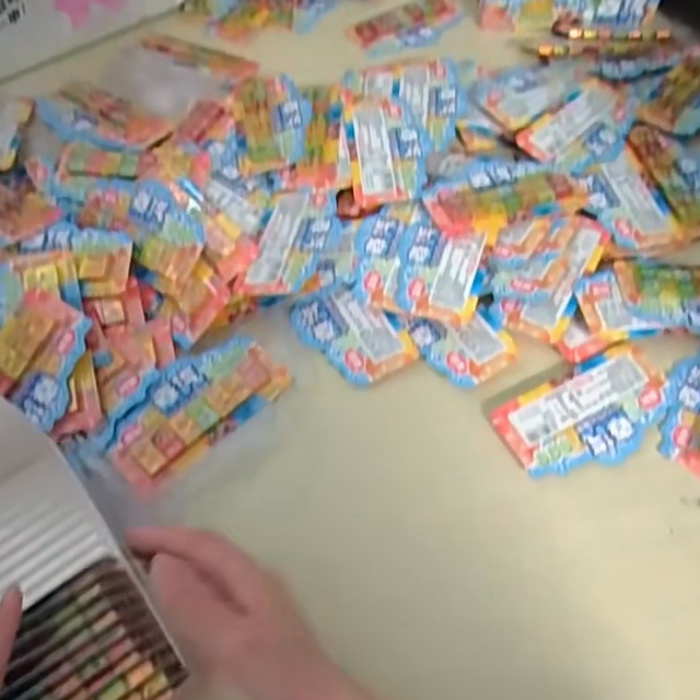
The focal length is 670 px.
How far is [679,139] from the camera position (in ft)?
2.184

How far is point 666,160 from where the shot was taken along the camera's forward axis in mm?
653

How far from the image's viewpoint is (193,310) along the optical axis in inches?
21.70

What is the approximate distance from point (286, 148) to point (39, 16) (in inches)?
11.65

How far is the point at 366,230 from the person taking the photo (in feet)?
1.969

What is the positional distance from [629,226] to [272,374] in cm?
35.1

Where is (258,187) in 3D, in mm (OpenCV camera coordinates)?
(-88, -157, 646)

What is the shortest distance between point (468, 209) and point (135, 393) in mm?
320

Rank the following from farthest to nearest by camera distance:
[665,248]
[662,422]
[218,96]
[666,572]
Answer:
1. [218,96]
2. [665,248]
3. [662,422]
4. [666,572]

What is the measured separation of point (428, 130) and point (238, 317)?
270mm

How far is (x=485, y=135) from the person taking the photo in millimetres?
672

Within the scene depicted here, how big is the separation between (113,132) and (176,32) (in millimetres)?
194

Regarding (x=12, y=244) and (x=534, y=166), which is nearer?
(x=12, y=244)

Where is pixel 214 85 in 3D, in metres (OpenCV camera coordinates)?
(-0.141, -0.277, 0.697)

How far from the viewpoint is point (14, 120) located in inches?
26.67

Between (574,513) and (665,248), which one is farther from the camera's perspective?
(665,248)

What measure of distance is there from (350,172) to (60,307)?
28.4cm

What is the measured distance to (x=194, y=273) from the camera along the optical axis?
550mm

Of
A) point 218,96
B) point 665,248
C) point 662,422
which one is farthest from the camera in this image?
point 218,96

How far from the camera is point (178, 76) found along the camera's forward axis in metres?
0.681

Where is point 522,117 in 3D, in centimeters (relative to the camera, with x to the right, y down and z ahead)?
(17.2, -23.2, 66.4)

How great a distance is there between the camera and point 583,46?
744 millimetres

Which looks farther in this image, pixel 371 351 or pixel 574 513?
pixel 371 351
